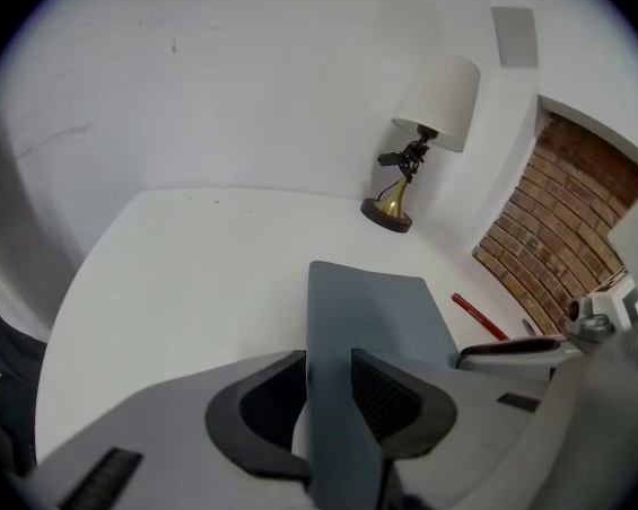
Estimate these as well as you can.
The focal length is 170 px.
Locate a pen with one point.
<480, 316>

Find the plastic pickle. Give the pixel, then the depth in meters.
Plastic pickle not visible

